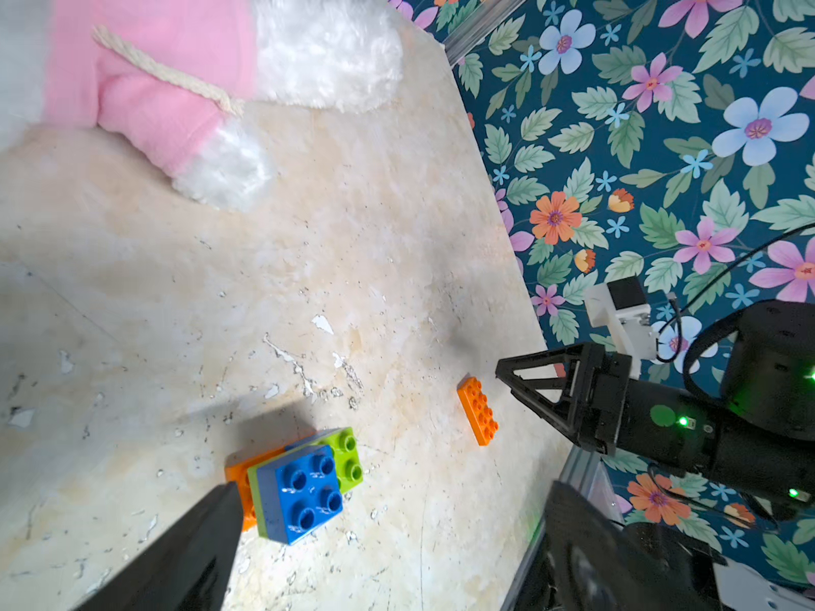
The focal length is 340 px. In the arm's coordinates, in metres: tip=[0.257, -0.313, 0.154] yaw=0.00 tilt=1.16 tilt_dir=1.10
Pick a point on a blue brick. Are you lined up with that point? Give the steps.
Blue brick: pixel (298, 480)
Spot straight below the gripper: (207, 500)
Offset right in the picture ~ 0.018 m
Offset up in the picture ~ 0.008 m
Picture right, in the arm's axes = (cos(yaw), sin(yaw)) = (cos(0.00), sin(0.00)) = (1.000, 0.000)
Picture up, in the arm's axes = (-sin(yaw), cos(yaw)) = (0.000, 1.000)
Move = offset right * picture right + offset up * picture up = 0.018 * (1.000, 0.000) + 0.008 * (0.000, 1.000) = (0.018, 0.008) m
Goal = tip + move = (0.257, -0.313) + (0.018, 0.008) = (0.275, -0.305) m
Distance to move = sqrt(0.018**2 + 0.008**2) = 0.01970 m
Lined up (within 0.02 m)? 0.01970 < 0.02, so yes
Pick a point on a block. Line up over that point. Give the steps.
Block: pixel (485, 427)
Spot straight below the gripper: (207, 500)
Offset right in the picture ~ 0.278 m
Offset up in the picture ~ 0.067 m
Picture right, in the arm's axes = (cos(yaw), sin(yaw)) = (cos(0.00), sin(0.00)) = (1.000, 0.000)
Picture up, in the arm's axes = (-sin(yaw), cos(yaw)) = (0.000, 1.000)
Move = offset right * picture right + offset up * picture up = 0.278 * (1.000, 0.000) + 0.067 * (0.000, 1.000) = (0.278, 0.067) m
Goal = tip + move = (0.257, -0.313) + (0.278, 0.067) = (0.535, -0.246) m
Distance to move = sqrt(0.278**2 + 0.067**2) = 0.286 m
Lined up already (within 0.02 m)? 0.286 >= 0.02, so no
